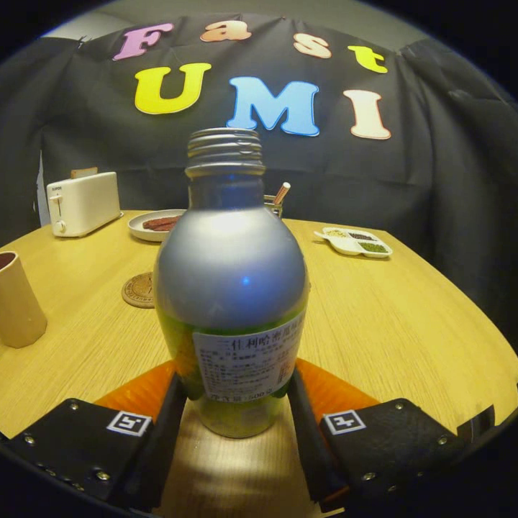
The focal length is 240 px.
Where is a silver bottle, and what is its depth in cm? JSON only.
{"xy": [232, 286], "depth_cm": 7.2}
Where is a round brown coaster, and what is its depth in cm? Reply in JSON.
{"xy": [139, 286], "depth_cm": 31.5}
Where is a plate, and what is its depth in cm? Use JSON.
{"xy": [145, 234], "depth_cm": 45.8}
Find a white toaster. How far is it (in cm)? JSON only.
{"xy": [81, 196], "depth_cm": 45.7}
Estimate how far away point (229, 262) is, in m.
0.07
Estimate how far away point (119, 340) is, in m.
0.23
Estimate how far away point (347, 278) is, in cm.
36.1
